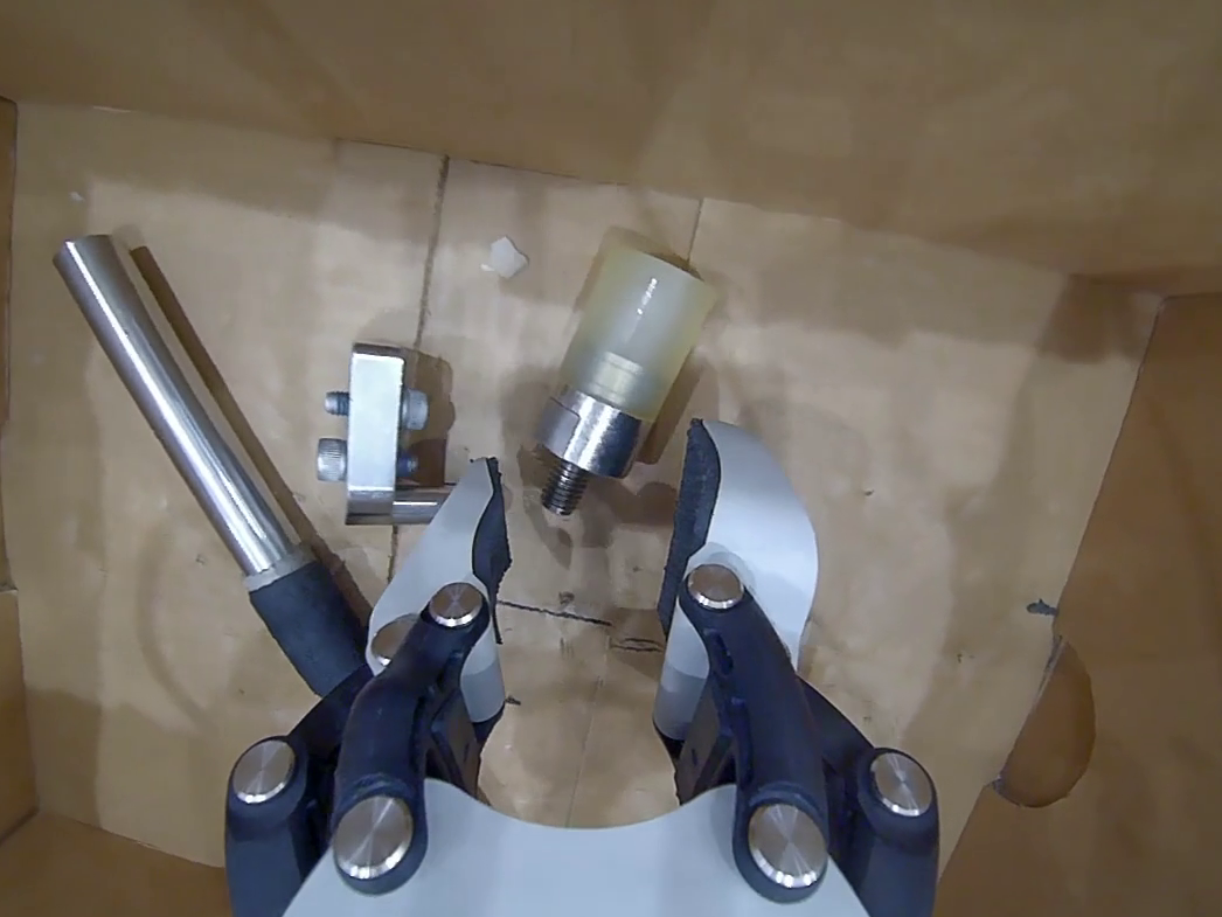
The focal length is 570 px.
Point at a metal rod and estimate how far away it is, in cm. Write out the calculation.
Location: (129, 324)
Endpoints: (79, 239), (272, 567)
Span in the image = √((272 − 79)² + (567 − 239)²) = 381 px
Actual span ≈ 8.6 cm
Distance = focal length × actual span ÷ span in the image = 570 × 8.6 ÷ 381 = 12.9 cm
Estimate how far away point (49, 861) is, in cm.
15.8
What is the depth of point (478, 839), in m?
0.062
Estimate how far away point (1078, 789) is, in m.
0.125
